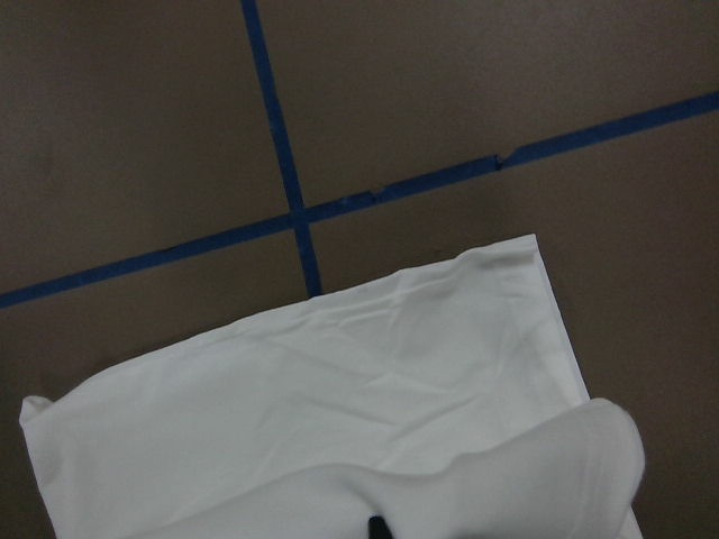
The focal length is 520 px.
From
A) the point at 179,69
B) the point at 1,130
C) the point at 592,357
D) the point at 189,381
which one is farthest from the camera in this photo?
the point at 1,130

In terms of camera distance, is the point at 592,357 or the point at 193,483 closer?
the point at 592,357

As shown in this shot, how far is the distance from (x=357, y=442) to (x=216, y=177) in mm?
191

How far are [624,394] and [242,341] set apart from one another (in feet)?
0.726

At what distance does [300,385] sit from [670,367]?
206mm

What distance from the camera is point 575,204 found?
0.951 ft

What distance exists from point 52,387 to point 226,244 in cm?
16.2

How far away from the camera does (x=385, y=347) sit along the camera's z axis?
307 millimetres

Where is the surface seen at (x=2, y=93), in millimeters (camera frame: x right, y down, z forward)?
(-266, -130, 384)

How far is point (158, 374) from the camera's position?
333mm

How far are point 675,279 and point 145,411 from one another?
1.058 feet

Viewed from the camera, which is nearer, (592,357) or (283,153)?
(592,357)

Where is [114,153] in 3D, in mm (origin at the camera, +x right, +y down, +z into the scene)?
(-171, -79, 360)

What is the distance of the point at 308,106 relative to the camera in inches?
12.99

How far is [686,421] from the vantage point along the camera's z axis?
0.270 meters

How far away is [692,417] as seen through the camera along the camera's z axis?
0.269 meters

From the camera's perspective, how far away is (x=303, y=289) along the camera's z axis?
323mm

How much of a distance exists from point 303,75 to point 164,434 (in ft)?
0.805

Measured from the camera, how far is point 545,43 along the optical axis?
29.9cm

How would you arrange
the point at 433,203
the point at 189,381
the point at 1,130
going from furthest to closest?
the point at 1,130 > the point at 189,381 > the point at 433,203

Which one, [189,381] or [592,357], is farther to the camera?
[189,381]

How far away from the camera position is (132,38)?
0.363m

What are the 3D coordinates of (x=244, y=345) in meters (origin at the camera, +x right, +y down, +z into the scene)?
(-0.073, 0.049, 0.325)
